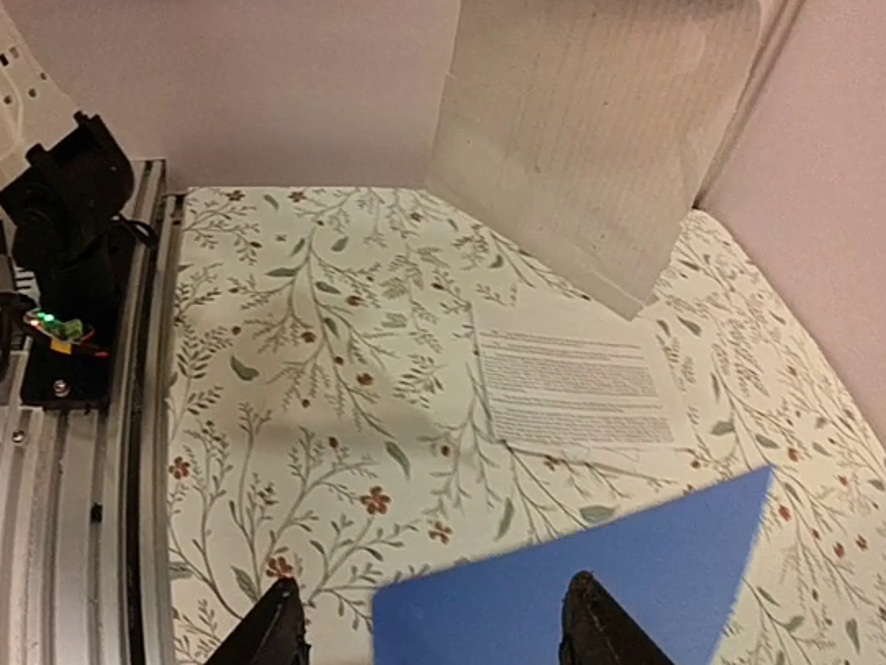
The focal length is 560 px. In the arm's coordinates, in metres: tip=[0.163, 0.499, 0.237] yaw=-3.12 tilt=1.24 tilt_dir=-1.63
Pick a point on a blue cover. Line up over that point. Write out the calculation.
Blue cover: at (487, 608)
Going straight down, the gripper lands at: (384, 659)
Gap right in the picture ≈ 0.026 m
Gap up in the picture ≈ 0.013 m
Picture right, in the arm's axes = (cos(yaw), sin(yaw)) = (cos(-3.12), sin(-3.12)) = (-1.000, -0.022)
Picture up, in the arm's axes = (-sin(yaw), cos(yaw)) = (0.022, -1.000)
Move = gap right × picture right + gap up × picture up = 0.026 × (-1.000, -0.022) + 0.013 × (0.022, -1.000) = (-0.026, -0.014) m
New position = tip + move = (0.163, 0.499) + (-0.026, -0.014) = (0.137, 0.485) m
Length of the move = √((-0.026)² + (-0.014)²) = 0.030 m
Lined up before the move (within 0.02 m)? 0.030 ≥ 0.02, so no
